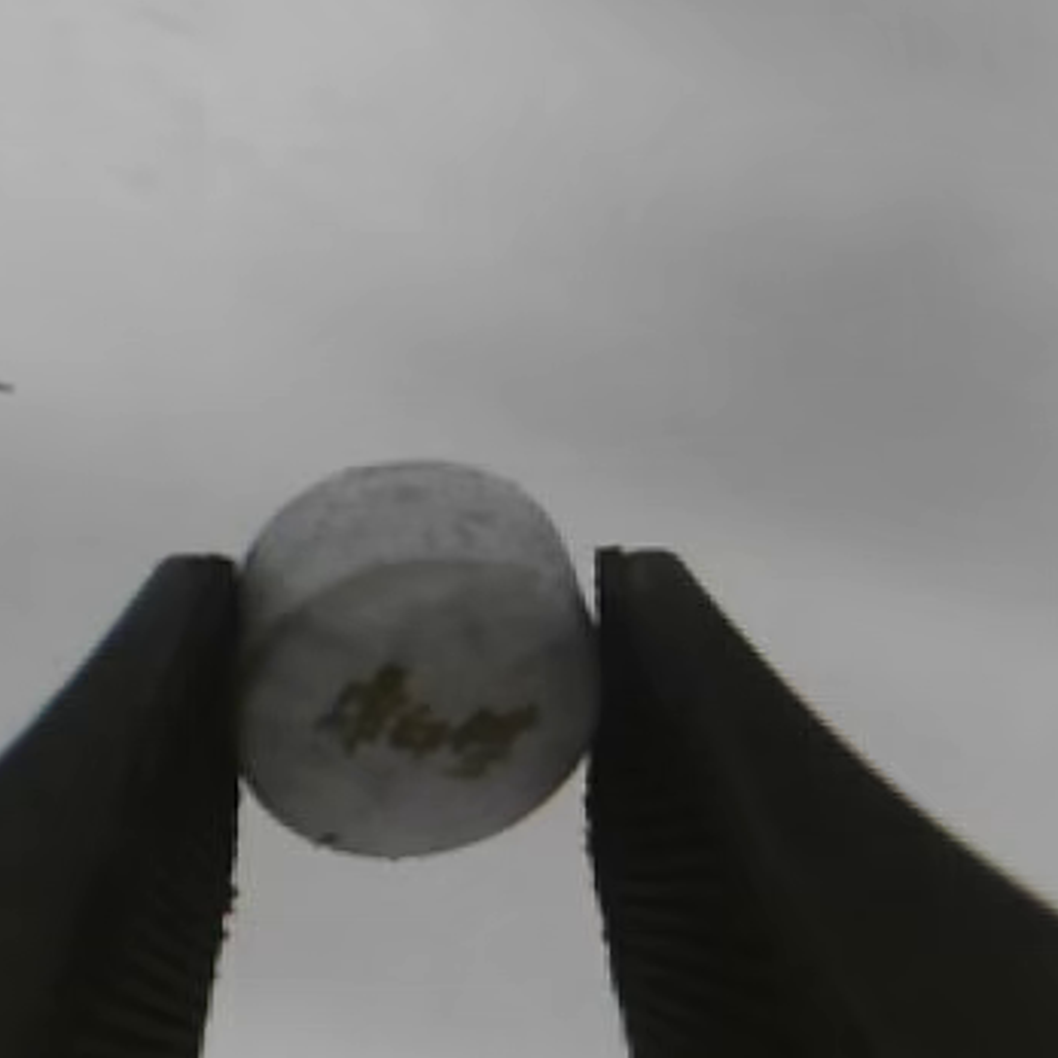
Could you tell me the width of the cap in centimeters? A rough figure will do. 3 cm.
